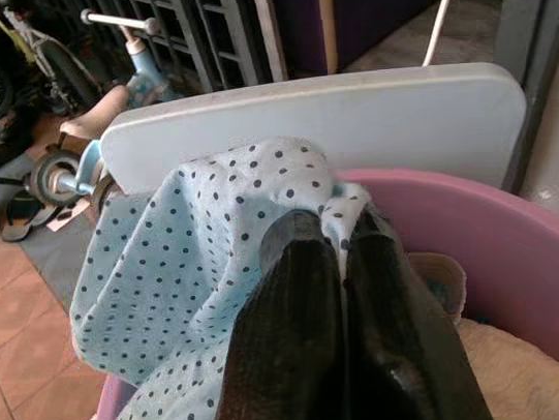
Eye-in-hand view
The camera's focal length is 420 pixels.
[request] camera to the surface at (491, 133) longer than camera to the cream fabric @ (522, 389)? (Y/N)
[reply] Y
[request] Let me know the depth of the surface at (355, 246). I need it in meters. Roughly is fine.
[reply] 0.07 m
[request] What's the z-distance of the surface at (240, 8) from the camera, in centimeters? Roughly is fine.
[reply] 99 cm
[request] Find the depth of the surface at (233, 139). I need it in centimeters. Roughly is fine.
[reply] 34 cm
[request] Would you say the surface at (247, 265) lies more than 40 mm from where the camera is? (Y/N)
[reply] Y
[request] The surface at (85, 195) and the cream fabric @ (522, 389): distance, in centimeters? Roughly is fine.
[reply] 130 cm
